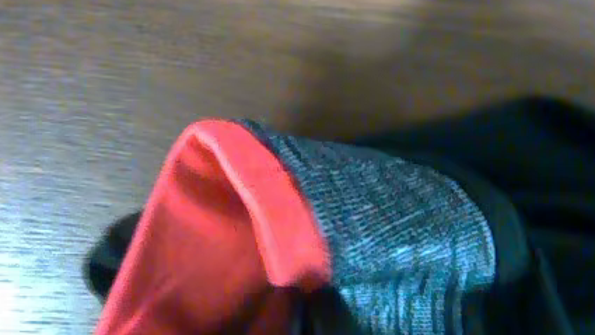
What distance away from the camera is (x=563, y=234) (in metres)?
0.13

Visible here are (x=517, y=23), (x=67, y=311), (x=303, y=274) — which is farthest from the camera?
(x=67, y=311)

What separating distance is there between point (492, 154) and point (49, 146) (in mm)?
129

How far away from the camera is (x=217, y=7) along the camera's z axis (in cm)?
12.4

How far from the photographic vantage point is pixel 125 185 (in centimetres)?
13.7

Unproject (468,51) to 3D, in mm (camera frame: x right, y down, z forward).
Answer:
(49, -33, 127)

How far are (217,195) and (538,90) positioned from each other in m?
0.10

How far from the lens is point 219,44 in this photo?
0.416 ft

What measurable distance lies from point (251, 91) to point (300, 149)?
46 mm

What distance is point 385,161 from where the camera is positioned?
0.10 meters

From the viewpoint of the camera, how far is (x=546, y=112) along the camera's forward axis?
128mm

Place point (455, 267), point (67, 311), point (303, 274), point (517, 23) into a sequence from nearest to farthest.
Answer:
1. point (303, 274)
2. point (455, 267)
3. point (517, 23)
4. point (67, 311)

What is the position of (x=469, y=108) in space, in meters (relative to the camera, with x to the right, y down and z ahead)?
(0.050, -0.017, 0.131)

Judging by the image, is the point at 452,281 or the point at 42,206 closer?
the point at 452,281

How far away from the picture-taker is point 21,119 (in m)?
0.13

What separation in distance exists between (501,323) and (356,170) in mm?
60

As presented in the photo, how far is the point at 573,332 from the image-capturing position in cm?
12.2

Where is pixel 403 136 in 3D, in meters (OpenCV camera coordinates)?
(0.031, -0.009, 0.132)

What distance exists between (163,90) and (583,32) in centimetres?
12.2

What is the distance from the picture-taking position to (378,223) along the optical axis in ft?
0.29

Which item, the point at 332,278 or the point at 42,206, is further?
the point at 42,206

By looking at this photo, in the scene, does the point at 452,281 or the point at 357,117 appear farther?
the point at 357,117

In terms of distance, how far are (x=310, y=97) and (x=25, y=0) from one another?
8.3 cm
